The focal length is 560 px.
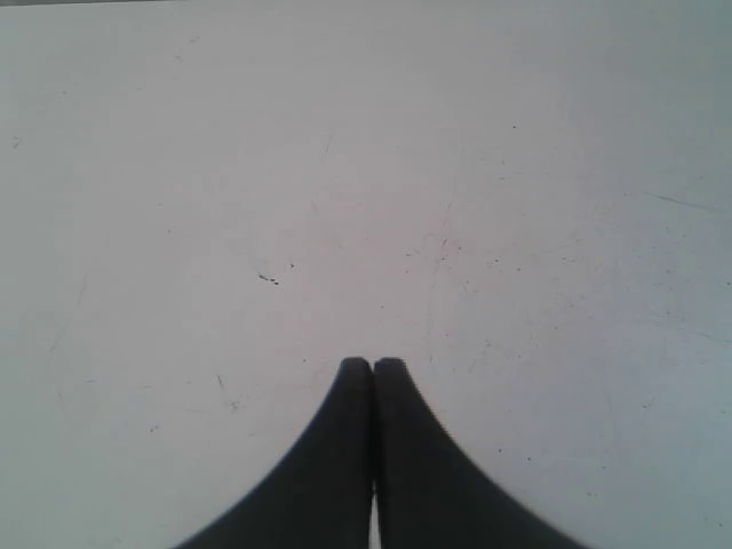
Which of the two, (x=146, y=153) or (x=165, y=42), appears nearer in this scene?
(x=146, y=153)

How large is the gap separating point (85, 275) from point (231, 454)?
143 millimetres

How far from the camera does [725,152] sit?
0.41 meters

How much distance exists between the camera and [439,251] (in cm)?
32.4

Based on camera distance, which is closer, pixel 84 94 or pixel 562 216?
pixel 562 216

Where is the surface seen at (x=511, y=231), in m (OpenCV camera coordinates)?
(0.089, -0.010, 0.338)

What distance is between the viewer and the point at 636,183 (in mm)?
377

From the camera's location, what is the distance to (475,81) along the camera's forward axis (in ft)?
1.59

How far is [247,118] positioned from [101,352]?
227 mm

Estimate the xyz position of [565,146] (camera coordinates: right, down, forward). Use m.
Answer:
(0.146, -0.074, 0.410)

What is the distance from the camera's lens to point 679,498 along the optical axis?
21.9 centimetres

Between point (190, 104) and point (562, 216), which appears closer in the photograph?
point (562, 216)

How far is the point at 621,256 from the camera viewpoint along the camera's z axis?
323 millimetres

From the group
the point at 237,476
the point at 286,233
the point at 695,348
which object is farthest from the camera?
the point at 286,233

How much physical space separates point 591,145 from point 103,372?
347 millimetres

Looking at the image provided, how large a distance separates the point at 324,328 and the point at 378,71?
0.29 m

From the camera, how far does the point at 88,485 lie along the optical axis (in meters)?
0.22

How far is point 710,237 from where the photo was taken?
336mm

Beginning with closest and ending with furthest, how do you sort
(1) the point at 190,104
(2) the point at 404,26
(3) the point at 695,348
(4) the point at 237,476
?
(4) the point at 237,476 → (3) the point at 695,348 → (1) the point at 190,104 → (2) the point at 404,26

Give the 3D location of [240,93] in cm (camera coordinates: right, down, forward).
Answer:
(-10.1, -12.8, 46.3)

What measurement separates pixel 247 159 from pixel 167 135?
7.0cm

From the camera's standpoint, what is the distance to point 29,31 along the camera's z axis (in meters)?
0.56

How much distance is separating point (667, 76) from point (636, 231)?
226 mm
